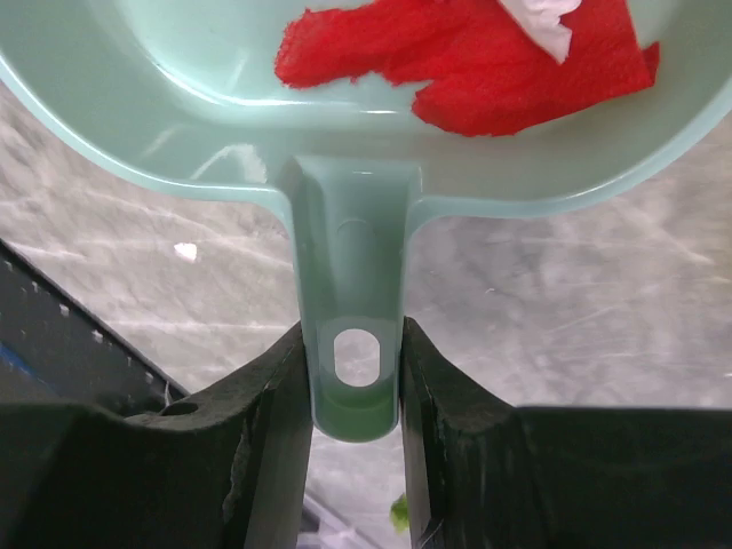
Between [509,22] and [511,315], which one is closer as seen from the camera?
[509,22]

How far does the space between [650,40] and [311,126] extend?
79 millimetres

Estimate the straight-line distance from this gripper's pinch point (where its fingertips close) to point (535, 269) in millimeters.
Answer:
80

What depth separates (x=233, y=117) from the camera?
0.366 feet

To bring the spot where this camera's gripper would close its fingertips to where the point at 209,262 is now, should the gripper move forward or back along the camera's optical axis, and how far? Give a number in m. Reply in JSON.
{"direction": "forward", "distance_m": 0.041}

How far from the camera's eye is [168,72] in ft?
0.36

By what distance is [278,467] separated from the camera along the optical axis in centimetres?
7.6

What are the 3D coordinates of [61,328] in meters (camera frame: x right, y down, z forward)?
(-0.159, 0.029, 0.225)

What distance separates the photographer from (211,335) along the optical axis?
0.22 metres

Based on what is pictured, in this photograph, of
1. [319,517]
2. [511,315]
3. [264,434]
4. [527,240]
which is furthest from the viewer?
[319,517]

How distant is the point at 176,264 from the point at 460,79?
14.3 centimetres

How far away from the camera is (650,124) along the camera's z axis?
9.0cm

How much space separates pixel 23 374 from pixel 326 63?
261 millimetres

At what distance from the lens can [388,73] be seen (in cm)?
10.6

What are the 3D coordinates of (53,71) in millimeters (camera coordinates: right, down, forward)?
(-64, -40, 88)

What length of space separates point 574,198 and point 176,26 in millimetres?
97

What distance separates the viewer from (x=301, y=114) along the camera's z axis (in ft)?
0.36

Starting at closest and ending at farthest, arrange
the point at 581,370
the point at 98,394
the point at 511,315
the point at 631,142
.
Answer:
1. the point at 631,142
2. the point at 511,315
3. the point at 581,370
4. the point at 98,394

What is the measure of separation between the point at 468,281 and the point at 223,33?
0.417 feet

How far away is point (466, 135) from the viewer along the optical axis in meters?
0.11

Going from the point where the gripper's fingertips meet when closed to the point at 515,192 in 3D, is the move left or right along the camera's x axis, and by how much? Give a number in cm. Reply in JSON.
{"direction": "right", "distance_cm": 3.4}

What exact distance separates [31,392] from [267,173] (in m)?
0.26

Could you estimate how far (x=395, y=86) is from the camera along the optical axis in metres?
0.11

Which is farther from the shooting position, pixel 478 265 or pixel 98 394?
pixel 98 394

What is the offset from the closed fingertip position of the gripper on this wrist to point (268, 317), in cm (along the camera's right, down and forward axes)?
(-4.5, 0.3, 6.2)

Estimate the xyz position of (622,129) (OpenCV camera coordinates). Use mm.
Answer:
(53, -30, 94)
